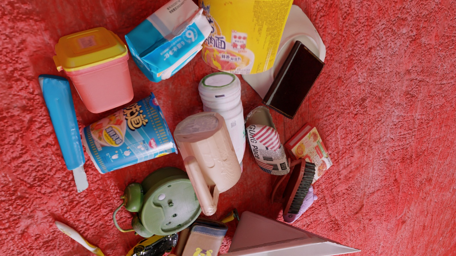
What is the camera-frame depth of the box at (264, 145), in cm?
62.2
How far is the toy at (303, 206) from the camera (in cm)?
80.9
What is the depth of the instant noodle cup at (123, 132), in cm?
46.9
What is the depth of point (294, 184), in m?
0.689
